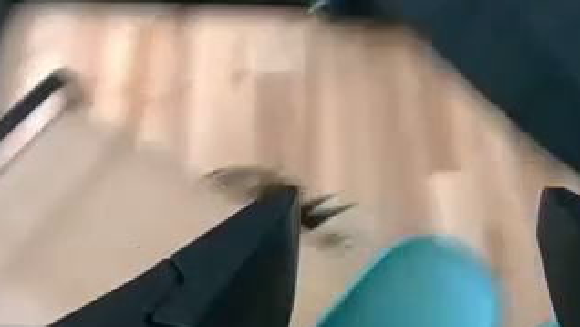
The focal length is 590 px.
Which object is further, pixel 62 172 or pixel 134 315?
pixel 62 172

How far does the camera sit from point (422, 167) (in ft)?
1.834

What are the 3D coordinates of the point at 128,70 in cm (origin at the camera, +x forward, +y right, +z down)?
(59.9, -15.4, -9.2)

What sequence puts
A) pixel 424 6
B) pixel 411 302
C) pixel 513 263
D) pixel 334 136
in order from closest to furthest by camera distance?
1. pixel 424 6
2. pixel 411 302
3. pixel 513 263
4. pixel 334 136

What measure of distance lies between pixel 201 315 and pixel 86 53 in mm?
585

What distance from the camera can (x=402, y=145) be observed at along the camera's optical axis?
0.570 meters

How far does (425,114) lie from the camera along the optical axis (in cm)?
58.9

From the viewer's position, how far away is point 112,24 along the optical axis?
0.624m

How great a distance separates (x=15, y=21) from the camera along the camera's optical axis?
62.0 cm

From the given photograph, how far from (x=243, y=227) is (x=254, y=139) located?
18.96 inches

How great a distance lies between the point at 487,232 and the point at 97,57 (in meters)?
0.411

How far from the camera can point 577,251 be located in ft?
0.272

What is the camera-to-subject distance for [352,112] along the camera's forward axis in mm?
587

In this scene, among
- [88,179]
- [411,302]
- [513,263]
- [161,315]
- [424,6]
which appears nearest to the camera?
[161,315]

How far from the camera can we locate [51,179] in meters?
0.376

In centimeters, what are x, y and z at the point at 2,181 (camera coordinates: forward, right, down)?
(37.4, -16.5, 0.9)

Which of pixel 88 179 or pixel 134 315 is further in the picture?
pixel 88 179

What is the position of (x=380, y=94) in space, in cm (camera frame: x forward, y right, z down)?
(59.8, 9.4, -7.1)

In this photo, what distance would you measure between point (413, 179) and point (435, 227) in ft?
0.165

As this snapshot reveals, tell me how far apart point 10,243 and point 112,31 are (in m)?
0.319

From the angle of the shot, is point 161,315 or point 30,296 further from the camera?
point 30,296

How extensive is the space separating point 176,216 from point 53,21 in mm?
354

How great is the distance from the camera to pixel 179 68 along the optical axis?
0.602 meters
